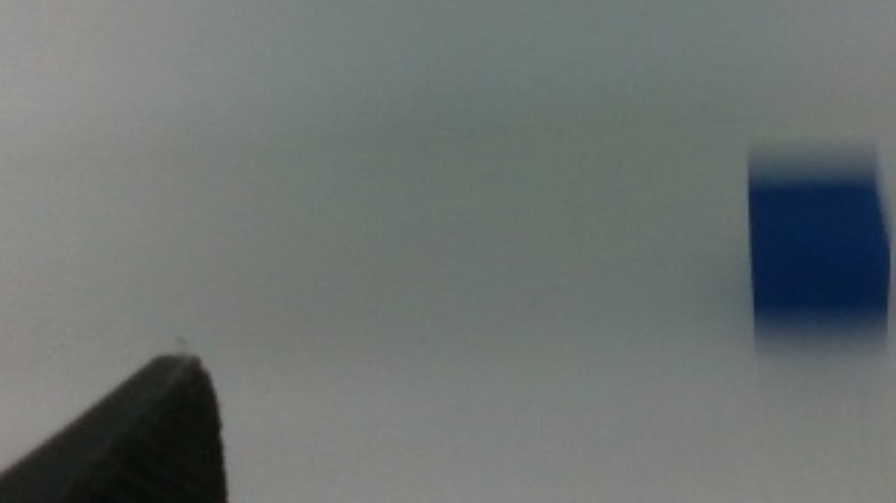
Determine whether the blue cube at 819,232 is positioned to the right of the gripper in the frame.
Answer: yes
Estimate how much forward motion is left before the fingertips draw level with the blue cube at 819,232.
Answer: about 12.1 in
